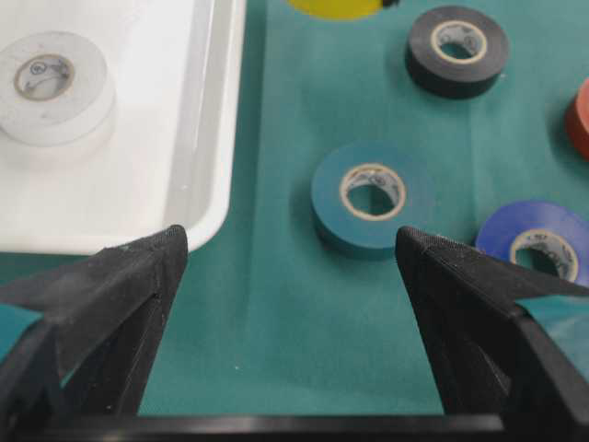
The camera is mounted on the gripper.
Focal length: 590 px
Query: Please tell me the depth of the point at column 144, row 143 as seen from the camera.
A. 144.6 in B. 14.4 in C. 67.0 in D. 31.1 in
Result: B. 14.4 in
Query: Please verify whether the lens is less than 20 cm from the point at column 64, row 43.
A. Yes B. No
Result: B. No
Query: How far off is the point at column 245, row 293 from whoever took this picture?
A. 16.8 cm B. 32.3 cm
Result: B. 32.3 cm
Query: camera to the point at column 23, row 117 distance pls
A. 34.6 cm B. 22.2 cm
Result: A. 34.6 cm
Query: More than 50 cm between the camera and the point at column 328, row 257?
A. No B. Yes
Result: A. No
